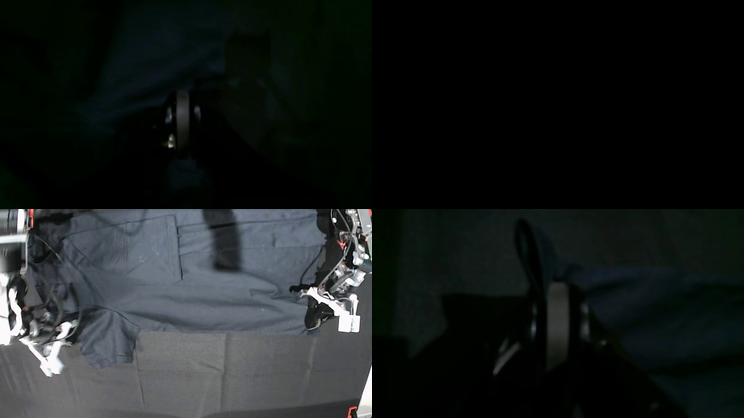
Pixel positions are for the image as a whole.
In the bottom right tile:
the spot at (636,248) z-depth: 26.5 cm
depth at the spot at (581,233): 25.4 cm
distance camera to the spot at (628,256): 26.0 cm
